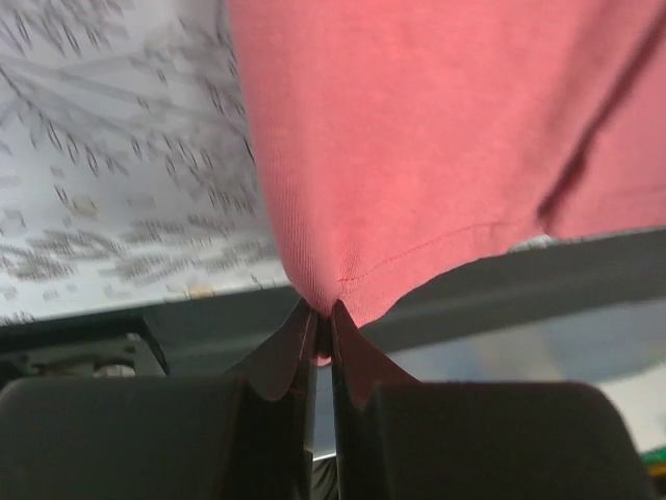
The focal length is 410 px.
Q: The point at column 443, row 80 vs the point at column 626, row 111: is the first one nearer the camera? True or false?
A: true
Q: Depth reading at the point at column 223, row 235?
A: I'd say 6.1 inches.
Q: From the camera, how far is the point at column 314, row 214?
A: It's roughly 5.3 inches from the lens.
